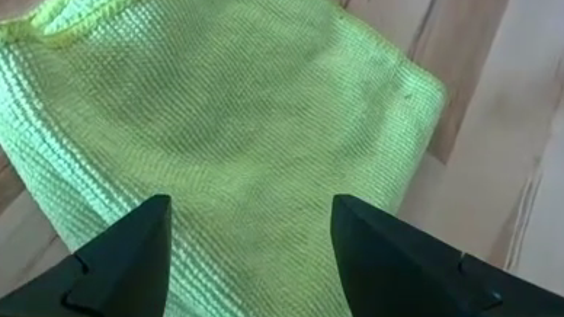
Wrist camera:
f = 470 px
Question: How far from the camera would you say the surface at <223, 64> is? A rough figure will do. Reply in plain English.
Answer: Around 177 mm.

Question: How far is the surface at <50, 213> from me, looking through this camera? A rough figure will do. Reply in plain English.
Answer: I'd say 132 mm.

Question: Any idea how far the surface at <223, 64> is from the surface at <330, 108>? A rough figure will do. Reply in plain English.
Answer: They're about 49 mm apart.

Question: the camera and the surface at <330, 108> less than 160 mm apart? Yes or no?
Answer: no

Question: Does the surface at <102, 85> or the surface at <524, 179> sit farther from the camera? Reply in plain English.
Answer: Looks like the surface at <524, 179>.

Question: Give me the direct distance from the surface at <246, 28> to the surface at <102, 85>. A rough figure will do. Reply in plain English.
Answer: Straight line: 68 mm.

